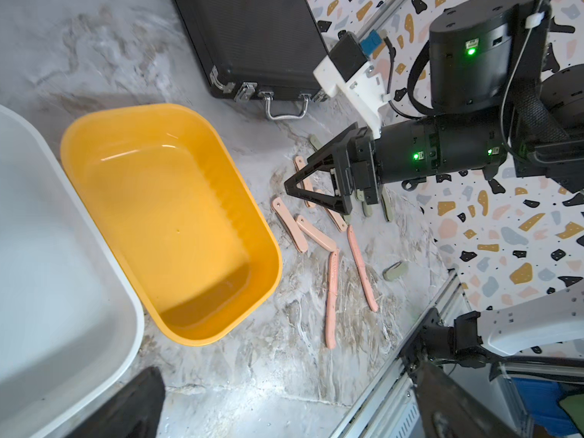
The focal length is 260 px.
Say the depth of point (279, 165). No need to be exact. 47 cm
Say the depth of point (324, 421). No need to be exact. 37 cm
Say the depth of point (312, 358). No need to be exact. 39 cm
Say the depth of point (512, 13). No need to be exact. 18 cm
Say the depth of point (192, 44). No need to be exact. 43 cm
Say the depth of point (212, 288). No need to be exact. 33 cm
